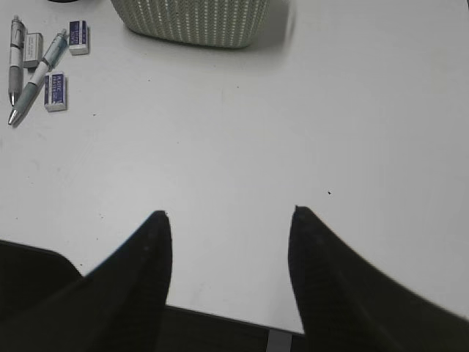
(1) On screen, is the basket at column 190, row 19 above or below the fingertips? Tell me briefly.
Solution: The basket at column 190, row 19 appears above the fingertips in the photo.
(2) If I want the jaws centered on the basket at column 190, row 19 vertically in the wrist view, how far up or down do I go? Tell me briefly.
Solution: 5.1 cm up in the wrist view.
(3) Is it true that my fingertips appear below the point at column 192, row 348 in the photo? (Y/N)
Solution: N.
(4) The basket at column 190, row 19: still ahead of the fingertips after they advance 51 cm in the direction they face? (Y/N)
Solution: N
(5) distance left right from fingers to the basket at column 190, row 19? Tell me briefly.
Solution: Close to 4.0 cm left.
